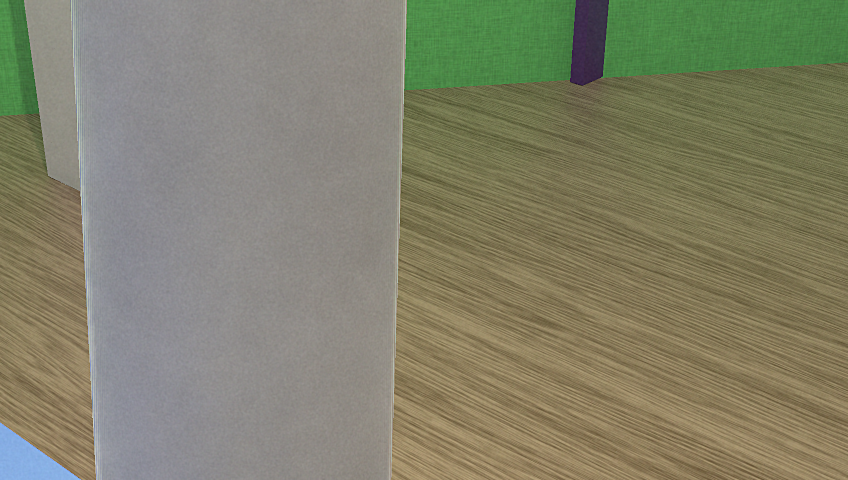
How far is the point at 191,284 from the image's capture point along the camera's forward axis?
0.280m

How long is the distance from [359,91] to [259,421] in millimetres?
81

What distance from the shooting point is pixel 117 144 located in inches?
10.92

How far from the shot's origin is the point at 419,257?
104.92 inches

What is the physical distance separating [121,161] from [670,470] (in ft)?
6.059

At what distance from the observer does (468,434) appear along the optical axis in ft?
6.889

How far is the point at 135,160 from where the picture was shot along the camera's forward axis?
0.274 meters

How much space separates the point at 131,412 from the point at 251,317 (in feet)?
0.138

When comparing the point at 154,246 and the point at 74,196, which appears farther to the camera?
the point at 74,196

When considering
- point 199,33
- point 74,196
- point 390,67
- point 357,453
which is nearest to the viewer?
point 199,33

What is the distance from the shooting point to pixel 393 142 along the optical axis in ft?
0.971

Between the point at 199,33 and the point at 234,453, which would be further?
the point at 234,453

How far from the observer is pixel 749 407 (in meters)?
2.182

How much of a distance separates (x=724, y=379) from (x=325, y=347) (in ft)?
6.761

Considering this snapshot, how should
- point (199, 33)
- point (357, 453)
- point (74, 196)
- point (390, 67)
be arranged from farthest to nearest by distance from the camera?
point (74, 196)
point (357, 453)
point (390, 67)
point (199, 33)

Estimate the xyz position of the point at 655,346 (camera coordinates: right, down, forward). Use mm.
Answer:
(441, 203, 2357)

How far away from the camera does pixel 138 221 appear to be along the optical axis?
0.915 ft

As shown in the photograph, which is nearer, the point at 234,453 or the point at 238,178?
the point at 238,178

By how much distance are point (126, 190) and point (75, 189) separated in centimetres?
277.8

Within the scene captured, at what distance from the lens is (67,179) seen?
2.950 metres

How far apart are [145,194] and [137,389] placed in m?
0.049

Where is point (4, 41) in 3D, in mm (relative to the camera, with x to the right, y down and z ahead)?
(-1109, -525, 3272)

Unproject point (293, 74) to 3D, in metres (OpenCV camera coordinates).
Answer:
(-0.028, -0.036, 0.267)
